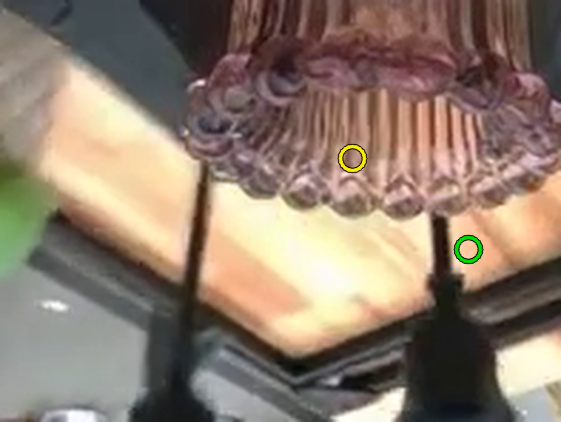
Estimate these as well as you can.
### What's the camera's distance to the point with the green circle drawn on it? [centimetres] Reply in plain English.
It's roughly 72.1cm from the lens.

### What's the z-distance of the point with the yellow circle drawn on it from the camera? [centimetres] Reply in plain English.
About 11.2cm.

